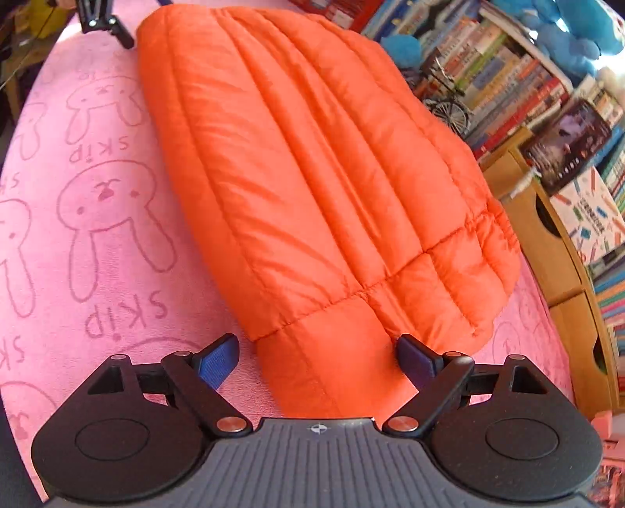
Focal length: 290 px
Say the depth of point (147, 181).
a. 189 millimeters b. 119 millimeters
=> a
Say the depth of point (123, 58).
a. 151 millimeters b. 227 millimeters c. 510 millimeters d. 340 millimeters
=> b
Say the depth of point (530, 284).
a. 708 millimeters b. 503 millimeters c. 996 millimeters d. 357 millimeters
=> d
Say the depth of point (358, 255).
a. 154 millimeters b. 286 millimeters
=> a
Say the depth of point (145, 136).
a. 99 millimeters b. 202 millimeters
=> b
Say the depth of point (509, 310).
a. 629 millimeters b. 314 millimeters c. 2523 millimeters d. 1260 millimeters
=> b
